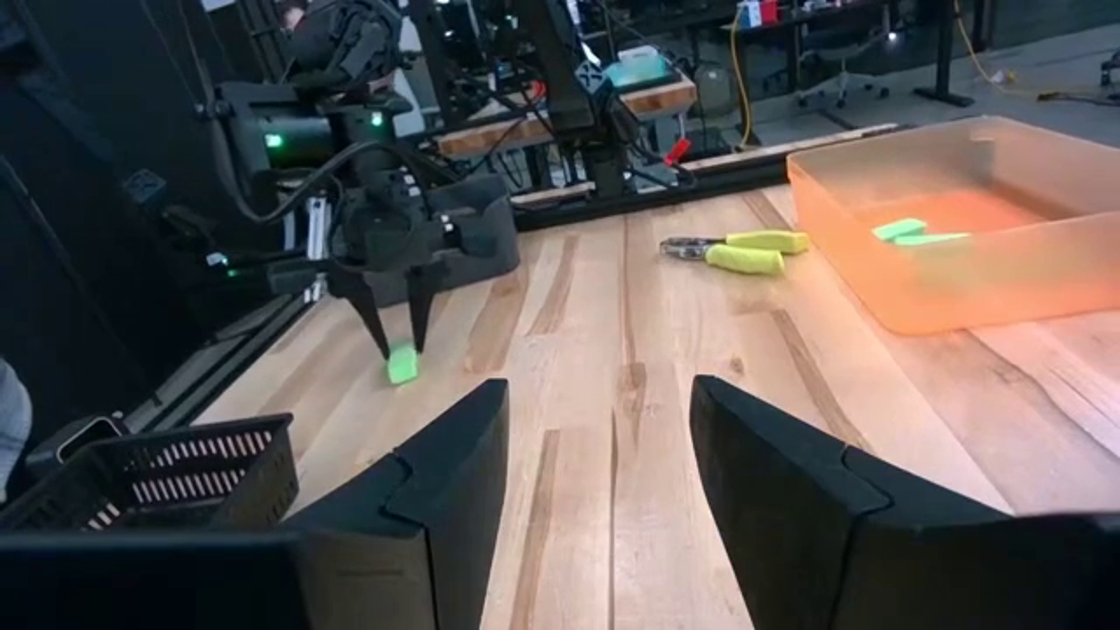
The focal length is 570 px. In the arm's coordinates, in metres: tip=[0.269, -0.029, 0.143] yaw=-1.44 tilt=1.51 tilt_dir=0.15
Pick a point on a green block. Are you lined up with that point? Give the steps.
Green block: at (403, 366)
Where the gripper would land if lowered vertically: below the picture
Offset right in the picture ≈ -0.178 m
Offset up in the picture ≈ 0.324 m
Picture right, in the arm's axes = (cos(yaw), sin(yaw)) = (cos(-1.44), sin(-1.44)) = (0.130, -0.991)
Picture up, in the arm's axes = (-sin(yaw), cos(yaw)) = (0.991, 0.130)
Move = offset right * picture right + offset up * picture up = -0.178 * (0.130, -0.991) + 0.324 * (0.991, 0.130) = (0.298, 0.219) m
Target = tip + move = (0.269, -0.029) + (0.298, 0.219) = (0.567, 0.190) m
Distance to move = sqrt(0.298^2 + 0.219^2) = 0.370 m
Lined up (within 0.02 m)? 0.370 >= 0.02, so no
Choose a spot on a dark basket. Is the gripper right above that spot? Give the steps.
Dark basket: at (200, 475)
Where the gripper would land if lowered vertically: below the picture
Offset right in the picture ≈ -0.281 m
Offset up in the picture ≈ 0.200 m
Picture right, in the arm's axes = (cos(yaw), sin(yaw)) = (cos(-1.44), sin(-1.44)) = (0.130, -0.991)
Picture up, in the arm's axes = (-sin(yaw), cos(yaw)) = (0.991, 0.130)
Move = offset right * picture right + offset up * picture up = -0.281 * (0.130, -0.991) + 0.200 * (0.991, 0.130) = (0.162, 0.304) m
Target = tip + move = (0.269, -0.029) + (0.162, 0.304) = (0.431, 0.275) m
Distance to move = sqrt(0.162^2 + 0.304^2) = 0.344 m
Lined up (within 0.02 m)? 0.344 >= 0.02, so no
